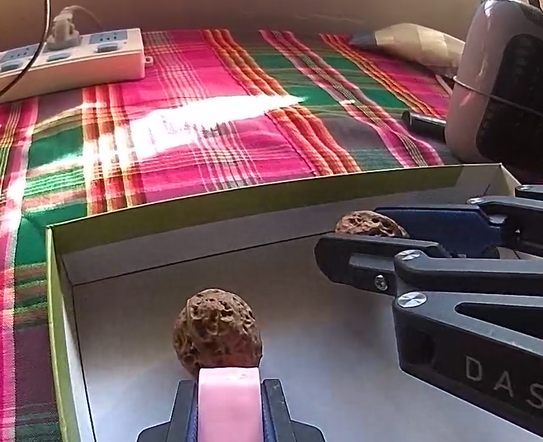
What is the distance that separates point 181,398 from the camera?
0.100m

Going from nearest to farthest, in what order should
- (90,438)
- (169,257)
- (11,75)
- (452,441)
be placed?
1. (90,438)
2. (452,441)
3. (169,257)
4. (11,75)

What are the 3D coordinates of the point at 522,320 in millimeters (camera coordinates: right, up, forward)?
(52, -18, 70)

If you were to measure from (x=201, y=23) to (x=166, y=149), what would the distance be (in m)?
0.324

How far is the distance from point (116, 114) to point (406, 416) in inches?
9.80

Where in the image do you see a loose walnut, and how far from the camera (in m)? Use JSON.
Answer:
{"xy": [218, 333], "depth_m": 0.120}

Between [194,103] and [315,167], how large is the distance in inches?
4.16

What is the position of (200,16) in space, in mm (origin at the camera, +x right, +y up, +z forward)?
(-82, 265, 466)

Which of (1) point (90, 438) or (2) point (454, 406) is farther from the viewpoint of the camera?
(2) point (454, 406)

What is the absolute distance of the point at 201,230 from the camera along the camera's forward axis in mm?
161

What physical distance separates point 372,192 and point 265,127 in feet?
0.341

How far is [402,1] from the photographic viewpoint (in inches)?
20.31

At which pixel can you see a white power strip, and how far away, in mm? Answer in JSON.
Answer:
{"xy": [6, 72], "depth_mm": 259}

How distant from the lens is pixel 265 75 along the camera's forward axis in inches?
13.38

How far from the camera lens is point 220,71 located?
33.6 centimetres

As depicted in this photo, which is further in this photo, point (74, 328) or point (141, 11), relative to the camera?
point (141, 11)

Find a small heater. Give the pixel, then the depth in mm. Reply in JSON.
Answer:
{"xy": [526, 90], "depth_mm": 226}

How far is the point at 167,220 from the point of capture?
15.1cm

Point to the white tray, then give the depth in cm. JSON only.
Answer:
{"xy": [359, 370], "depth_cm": 14.4}

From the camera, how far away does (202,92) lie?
11.65 inches

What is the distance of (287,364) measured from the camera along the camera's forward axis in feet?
0.463
